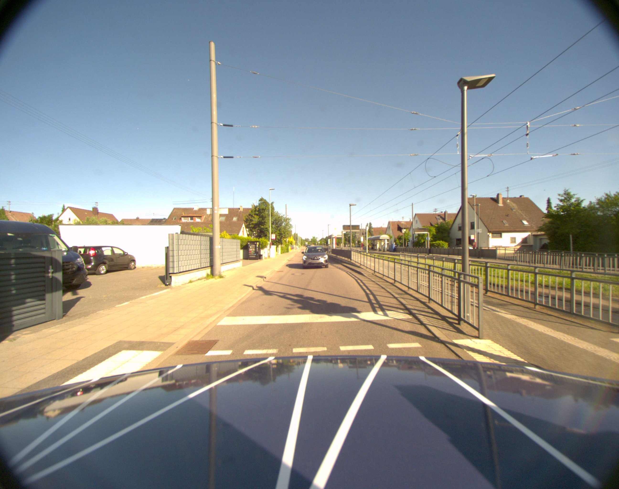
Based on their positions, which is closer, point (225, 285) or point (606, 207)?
point (225, 285)

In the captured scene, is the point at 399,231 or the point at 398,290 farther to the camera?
the point at 399,231

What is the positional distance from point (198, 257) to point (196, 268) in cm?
54

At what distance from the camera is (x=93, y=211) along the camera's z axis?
151ft

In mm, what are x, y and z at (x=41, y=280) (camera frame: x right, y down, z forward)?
(-5029, 630, 4055)

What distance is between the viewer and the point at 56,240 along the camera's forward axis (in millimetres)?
7611

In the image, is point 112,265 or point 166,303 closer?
point 166,303

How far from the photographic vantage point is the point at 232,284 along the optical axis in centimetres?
909

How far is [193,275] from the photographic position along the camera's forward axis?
28.9ft

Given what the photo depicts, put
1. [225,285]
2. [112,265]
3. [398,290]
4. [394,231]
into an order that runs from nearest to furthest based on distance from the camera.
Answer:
[398,290] < [225,285] < [112,265] < [394,231]

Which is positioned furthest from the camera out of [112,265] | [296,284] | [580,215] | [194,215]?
[194,215]

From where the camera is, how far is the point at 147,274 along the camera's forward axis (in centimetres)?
1209

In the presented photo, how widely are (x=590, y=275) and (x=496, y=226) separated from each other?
2992cm

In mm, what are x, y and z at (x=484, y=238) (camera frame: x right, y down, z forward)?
(28608, -1379, 35692)

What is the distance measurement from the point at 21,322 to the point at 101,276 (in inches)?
364

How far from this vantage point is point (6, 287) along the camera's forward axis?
3.58 m

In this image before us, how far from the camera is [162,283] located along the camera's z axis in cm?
927

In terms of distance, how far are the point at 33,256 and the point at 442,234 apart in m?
48.9

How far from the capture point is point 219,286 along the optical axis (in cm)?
858

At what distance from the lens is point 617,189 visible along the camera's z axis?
56.4 feet

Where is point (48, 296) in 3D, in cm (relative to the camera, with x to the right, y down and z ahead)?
(-499, 94, 414)

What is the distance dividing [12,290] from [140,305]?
2339 mm

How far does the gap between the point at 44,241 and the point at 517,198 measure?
2255 inches
